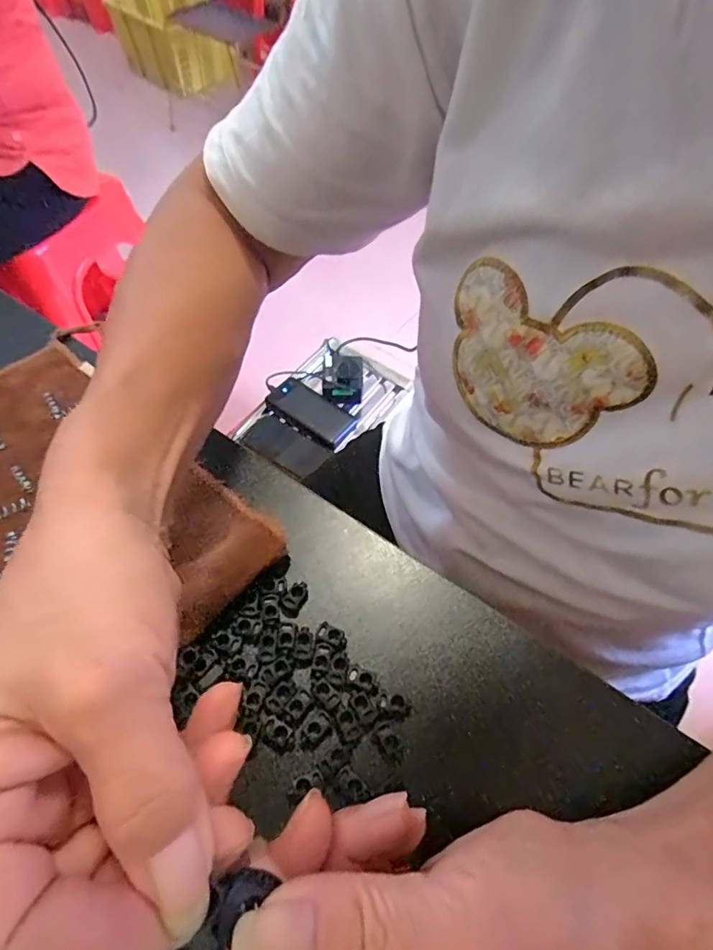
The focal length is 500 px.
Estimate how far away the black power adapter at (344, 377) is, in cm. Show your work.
Opposite edges: (343, 353), (343, 409)
True size ≈ 10.2 cm
Size in the image = 409 − 353 = 56 px
Distance from the camera = focal length × true size ÷ size in the image = 500 × 10.2 ÷ 56 = 91.1 cm
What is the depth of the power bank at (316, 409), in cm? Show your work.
Opposite edges: (273, 388), (346, 437)
True size ≈ 15.5 cm
Size in the image = √((346 − 273)² + (437 − 388)²) = 88 px
Distance from the camera = focal length × true size ÷ size in the image = 500 × 15.5 ÷ 88 = 88.1 cm
